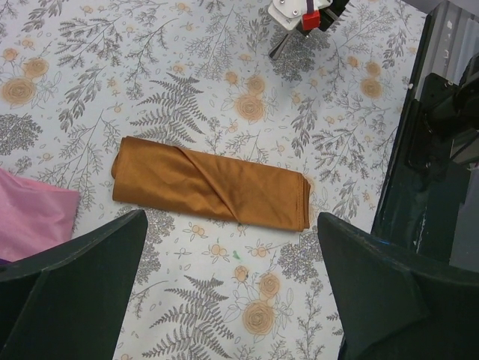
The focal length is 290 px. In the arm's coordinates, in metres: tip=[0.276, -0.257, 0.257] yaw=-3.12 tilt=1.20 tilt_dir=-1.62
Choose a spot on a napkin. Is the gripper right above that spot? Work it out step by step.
Napkin: at (157, 175)
Going straight down, the gripper lands at: (197, 254)
Gap right in the picture: about -0.056 m
Gap up in the picture: about 0.092 m
Picture right, in the arm's axes = (cos(yaw), sin(yaw)) = (cos(-3.12), sin(-3.12)) = (-1.000, -0.022)
Picture up, in the arm's axes = (-sin(yaw), cos(yaw)) = (0.022, -1.000)
Move = gap right * picture right + gap up * picture up = -0.056 * (-1.000, -0.022) + 0.092 * (0.022, -1.000) = (0.058, -0.091) m
Target = tip + move = (0.276, -0.257) + (0.058, -0.091) = (0.334, -0.348) m
Length of the move = sqrt(0.058^2 + (-0.091)^2) = 0.108 m
Lined up (within 0.02 m)? 0.108 >= 0.02, so no
